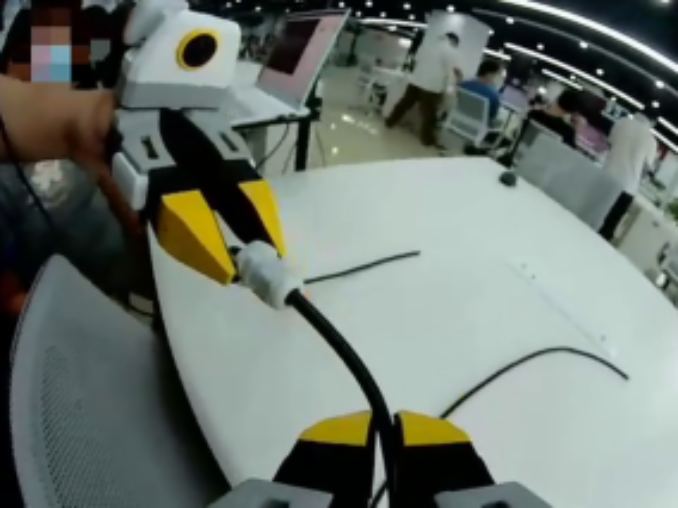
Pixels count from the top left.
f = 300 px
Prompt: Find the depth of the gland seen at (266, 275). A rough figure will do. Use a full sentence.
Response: The photo places the gland seen at (266, 275) at a depth of 11 cm.

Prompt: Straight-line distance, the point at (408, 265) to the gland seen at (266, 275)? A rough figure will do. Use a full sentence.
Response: As the crow flies, the point at (408, 265) to the gland seen at (266, 275) is 40 cm.

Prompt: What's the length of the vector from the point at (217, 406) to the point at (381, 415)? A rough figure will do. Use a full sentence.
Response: distance from the point at (217, 406) to the point at (381, 415) is roughly 24 cm

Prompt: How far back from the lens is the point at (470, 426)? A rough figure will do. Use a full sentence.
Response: Seen from the camera, the point at (470, 426) lies at a depth of 28 cm.

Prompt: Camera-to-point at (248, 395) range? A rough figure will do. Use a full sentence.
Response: The camera depth at the point at (248, 395) is 28 cm.

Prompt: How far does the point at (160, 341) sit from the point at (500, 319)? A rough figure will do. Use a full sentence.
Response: The distance separating the point at (500, 319) and the point at (160, 341) is roughly 50 cm.

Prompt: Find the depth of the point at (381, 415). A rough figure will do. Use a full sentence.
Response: From where the picture was taken, the point at (381, 415) is about 10 cm away.

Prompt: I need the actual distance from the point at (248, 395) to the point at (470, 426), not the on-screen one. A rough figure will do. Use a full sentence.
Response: Measured point to point, the point at (248, 395) and the point at (470, 426) are 25 cm apart.

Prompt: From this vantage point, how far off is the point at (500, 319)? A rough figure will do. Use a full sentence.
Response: The estimated depth of the point at (500, 319) from the camera is 42 cm.

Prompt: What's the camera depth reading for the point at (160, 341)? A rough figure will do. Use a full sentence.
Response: The camera is separated from the point at (160, 341) by 33 cm.

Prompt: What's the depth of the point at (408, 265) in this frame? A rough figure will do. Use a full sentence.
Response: From the lens, the point at (408, 265) is about 49 cm away.

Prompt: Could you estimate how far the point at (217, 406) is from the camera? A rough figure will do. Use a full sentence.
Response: The distance from the camera to the point at (217, 406) is 27 cm.

